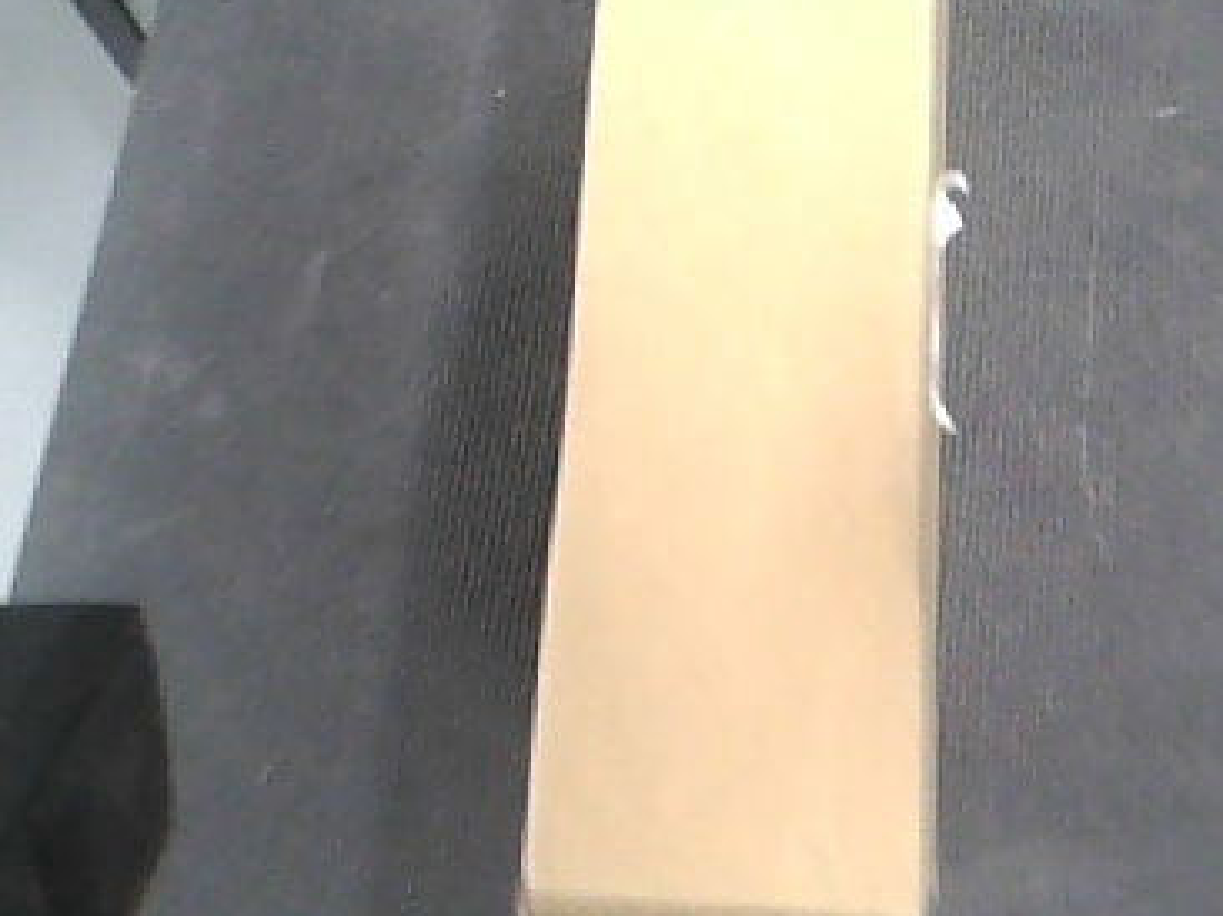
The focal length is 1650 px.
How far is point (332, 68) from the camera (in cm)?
40.8
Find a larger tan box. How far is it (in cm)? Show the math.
Position in the image: (736, 646)
Opposite edges: (583, 223), (927, 231)
Apparent span = √((927 - 583)² + (231 - 223)²) = 344 px
Physical span ≈ 4.5 cm
Distance from the camera = focal length × physical span / apparent span = 1650 × 4.5 / 344 = 21.6 cm
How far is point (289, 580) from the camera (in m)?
0.374
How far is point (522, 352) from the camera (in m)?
0.383
